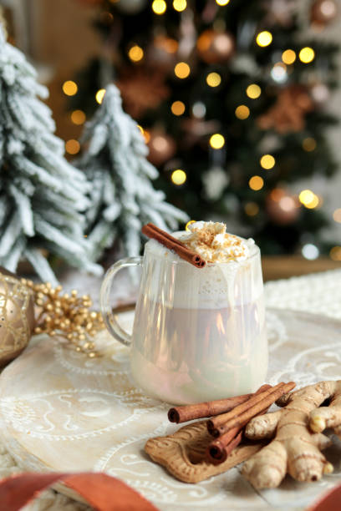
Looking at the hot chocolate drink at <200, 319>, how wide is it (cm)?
I'd estimate 9.4 centimeters.

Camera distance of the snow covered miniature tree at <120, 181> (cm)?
90.2 centimeters from the camera.

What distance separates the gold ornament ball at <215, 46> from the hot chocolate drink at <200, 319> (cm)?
About 94.9 centimeters.

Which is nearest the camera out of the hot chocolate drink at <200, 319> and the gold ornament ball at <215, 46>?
That would be the hot chocolate drink.

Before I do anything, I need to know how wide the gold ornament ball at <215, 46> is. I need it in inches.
Close to 2.6 inches.

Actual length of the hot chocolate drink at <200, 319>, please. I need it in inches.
Looks like 5.2 inches.

